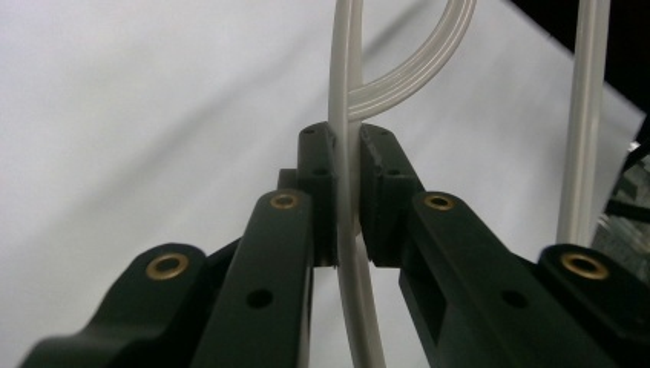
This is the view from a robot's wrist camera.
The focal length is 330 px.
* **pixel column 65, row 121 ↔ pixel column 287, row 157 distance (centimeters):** 13.0
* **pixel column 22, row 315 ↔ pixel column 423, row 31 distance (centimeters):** 33.8
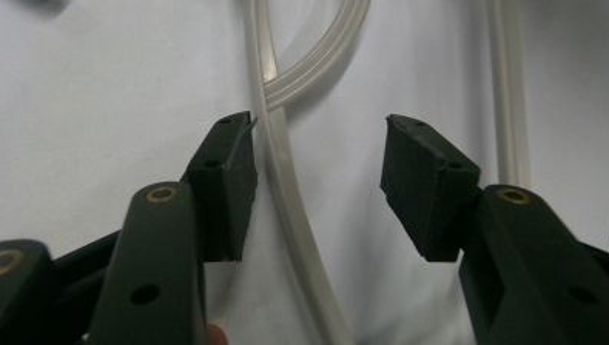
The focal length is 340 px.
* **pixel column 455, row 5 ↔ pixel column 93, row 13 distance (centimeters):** 15.8
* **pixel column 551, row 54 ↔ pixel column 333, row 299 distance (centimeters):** 16.9
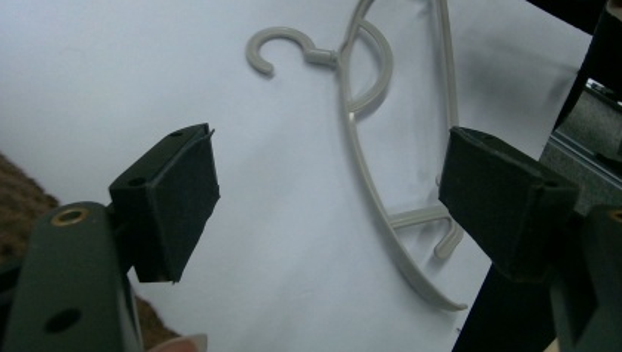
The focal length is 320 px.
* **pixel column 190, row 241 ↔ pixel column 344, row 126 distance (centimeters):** 21.1
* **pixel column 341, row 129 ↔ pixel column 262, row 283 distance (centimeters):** 14.3
